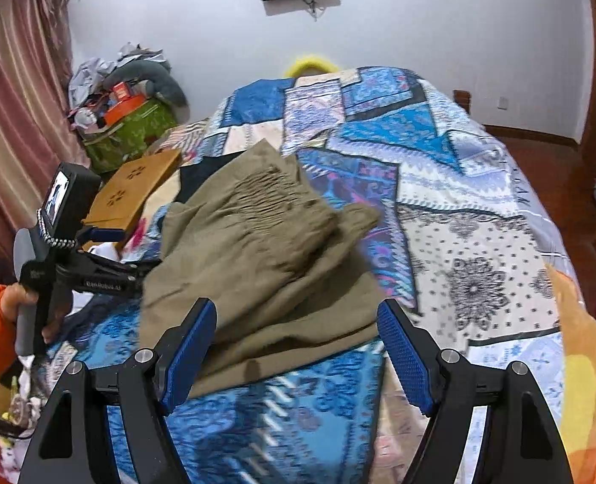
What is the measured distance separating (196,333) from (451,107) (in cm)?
65.6

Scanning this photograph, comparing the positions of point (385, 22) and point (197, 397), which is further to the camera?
point (385, 22)

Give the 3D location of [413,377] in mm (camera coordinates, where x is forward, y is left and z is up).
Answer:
(72, -38, -45)

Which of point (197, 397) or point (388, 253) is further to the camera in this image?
point (388, 253)

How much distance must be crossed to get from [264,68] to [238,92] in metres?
0.762

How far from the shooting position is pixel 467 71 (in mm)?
1084

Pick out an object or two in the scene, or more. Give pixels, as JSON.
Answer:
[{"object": "pants", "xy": [260, 262]}]

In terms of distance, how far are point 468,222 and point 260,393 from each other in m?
0.358

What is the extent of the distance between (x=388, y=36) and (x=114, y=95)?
169.0 centimetres

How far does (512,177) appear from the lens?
364mm

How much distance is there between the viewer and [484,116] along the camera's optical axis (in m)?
1.277

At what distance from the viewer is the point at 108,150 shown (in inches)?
52.06

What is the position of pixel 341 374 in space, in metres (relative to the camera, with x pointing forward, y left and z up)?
(0.155, -0.029, -0.087)

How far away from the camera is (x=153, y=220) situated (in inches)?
19.91

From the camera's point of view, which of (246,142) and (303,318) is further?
(246,142)

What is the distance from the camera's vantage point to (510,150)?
1.206 metres

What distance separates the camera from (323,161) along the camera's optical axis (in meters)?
0.395

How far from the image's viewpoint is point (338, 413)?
13.5 cm
